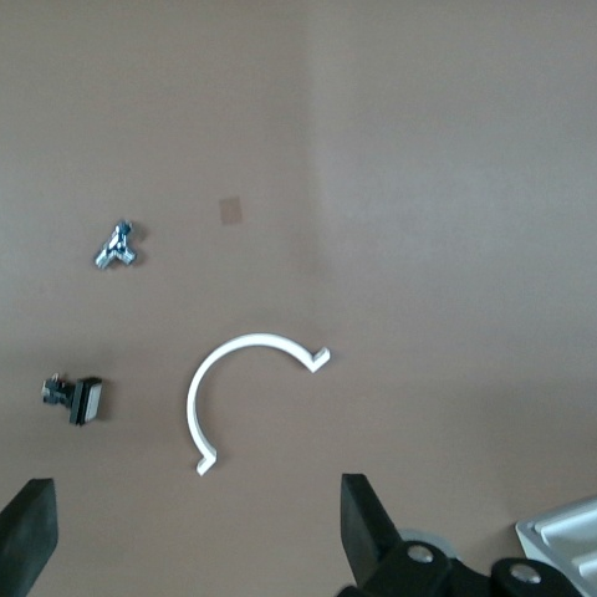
[request] Would the gripper have to move left or right to meet the white curved clamp?
[reply] right
